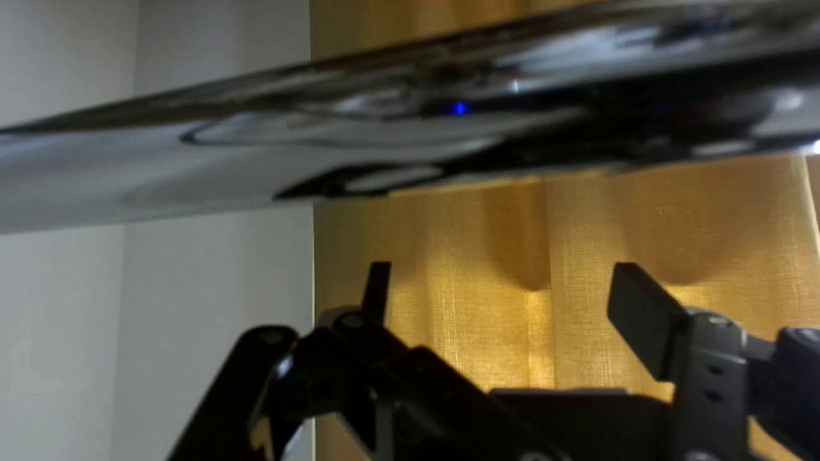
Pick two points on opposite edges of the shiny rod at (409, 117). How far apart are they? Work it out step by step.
True span ≈ 2.3 cm
Endpoints: (402, 47), (417, 185)
Apparent span = sqrt((417 - 402)^2 + (185 - 47)^2) = 139 px
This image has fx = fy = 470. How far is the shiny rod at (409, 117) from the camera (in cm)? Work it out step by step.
Distance = focal length * true span / apparent span = 470 * 2.3 / 139 = 7.8 cm
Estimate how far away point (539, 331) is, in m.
0.86
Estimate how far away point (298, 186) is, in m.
0.09
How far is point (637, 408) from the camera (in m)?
0.09
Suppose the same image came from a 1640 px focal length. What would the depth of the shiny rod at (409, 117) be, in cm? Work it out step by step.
Distance = focal length * true span / apparent span = 1640 * 2.3 / 139 = 27.1 cm
